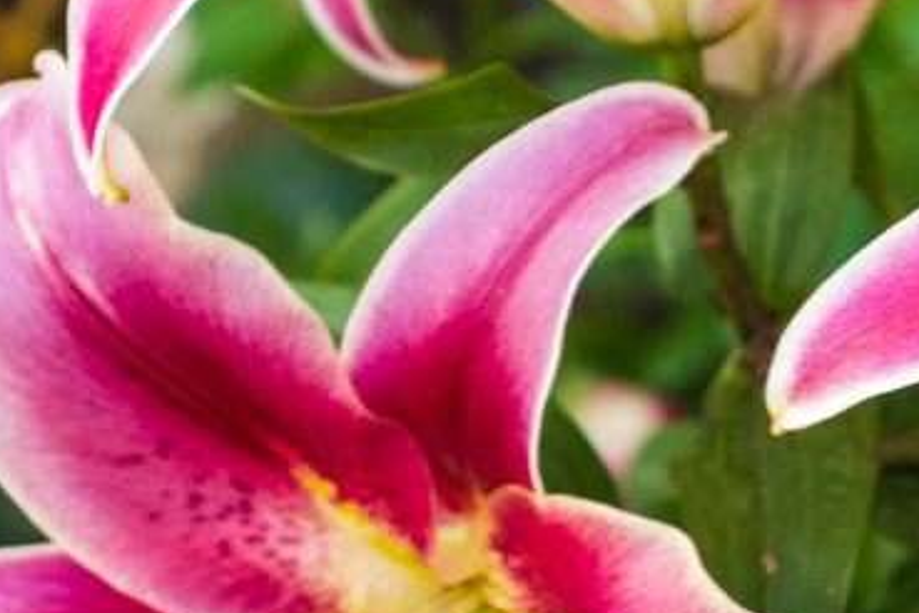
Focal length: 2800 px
1. Tell me the distance from the viewpoint to the lily petal at pixel 153,389.
A. 50 centimetres B. 79 centimetres C. 31 centimetres
A
2. please estimate depth for the green stem at pixel 723,230
A. 92 centimetres B. 54 centimetres C. 31 centimetres
B
3. closer one? point 285,584 / point 95,58
A. point 285,584 B. point 95,58
B
4. Point 738,489 is how far from the camera?
A. 16 centimetres B. 52 centimetres C. 29 centimetres
B
5. Give the depth of point 70,444 relative to the camera.
A. 49 centimetres B. 13 centimetres C. 25 centimetres
A
